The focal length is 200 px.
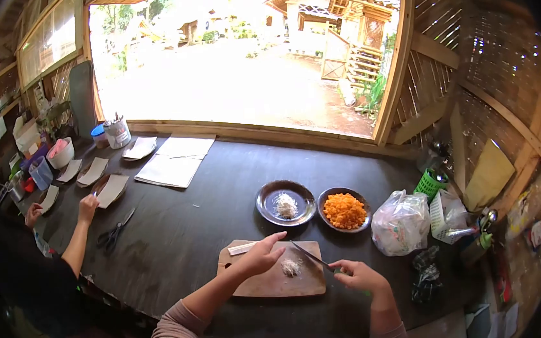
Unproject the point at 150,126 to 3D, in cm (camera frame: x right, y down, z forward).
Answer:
(-66.1, -23.4, 93.6)

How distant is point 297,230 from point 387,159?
647mm

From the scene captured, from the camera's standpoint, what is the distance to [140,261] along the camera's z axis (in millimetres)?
425

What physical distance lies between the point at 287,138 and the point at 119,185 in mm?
764

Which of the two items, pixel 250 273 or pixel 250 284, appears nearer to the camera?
pixel 250 273

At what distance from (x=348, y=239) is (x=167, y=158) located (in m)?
0.77

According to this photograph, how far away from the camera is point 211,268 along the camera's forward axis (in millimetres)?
449

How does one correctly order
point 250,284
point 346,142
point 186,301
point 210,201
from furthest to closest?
1. point 346,142
2. point 210,201
3. point 250,284
4. point 186,301

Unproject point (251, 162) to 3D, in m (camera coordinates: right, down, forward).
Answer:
(-0.075, -0.026, 0.796)

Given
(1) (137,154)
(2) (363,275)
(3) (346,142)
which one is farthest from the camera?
(3) (346,142)

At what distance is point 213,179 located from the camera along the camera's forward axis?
2.312 ft

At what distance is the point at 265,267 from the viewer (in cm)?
37.0

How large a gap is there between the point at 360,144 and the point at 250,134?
0.53 m

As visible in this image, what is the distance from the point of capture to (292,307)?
0.39 meters

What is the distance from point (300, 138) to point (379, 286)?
0.72 m

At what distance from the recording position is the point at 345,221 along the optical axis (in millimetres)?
562

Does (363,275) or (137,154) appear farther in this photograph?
(137,154)

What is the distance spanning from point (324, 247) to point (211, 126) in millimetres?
725

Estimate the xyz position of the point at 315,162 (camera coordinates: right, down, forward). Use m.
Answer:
(0.186, -0.027, 0.817)

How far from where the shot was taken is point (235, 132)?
0.91m

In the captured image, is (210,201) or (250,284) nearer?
(250,284)

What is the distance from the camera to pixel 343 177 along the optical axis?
0.75m

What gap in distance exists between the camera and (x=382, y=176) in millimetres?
792
